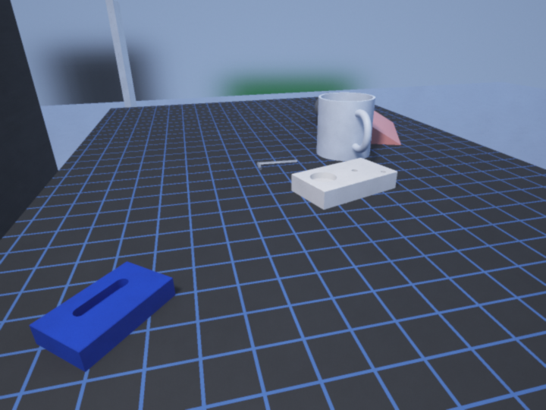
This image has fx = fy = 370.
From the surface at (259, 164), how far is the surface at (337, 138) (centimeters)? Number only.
11.5
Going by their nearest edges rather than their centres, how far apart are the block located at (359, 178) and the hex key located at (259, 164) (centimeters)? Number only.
7.7
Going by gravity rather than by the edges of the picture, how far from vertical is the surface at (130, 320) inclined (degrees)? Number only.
0
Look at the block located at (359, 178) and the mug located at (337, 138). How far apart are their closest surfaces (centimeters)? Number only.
2.2
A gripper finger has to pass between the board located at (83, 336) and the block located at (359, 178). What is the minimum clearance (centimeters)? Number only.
18.3
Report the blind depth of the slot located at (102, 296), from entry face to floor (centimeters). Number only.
0.7
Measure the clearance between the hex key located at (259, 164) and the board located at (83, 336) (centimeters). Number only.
25.4
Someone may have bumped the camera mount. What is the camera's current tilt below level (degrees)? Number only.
26
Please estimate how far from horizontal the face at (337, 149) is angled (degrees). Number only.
90
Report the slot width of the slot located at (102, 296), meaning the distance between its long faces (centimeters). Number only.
0.9
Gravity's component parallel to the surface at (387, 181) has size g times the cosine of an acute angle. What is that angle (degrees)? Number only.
0
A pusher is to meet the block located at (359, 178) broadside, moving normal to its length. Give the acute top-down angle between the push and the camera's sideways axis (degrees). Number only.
59
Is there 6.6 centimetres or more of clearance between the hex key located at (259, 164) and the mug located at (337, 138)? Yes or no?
no
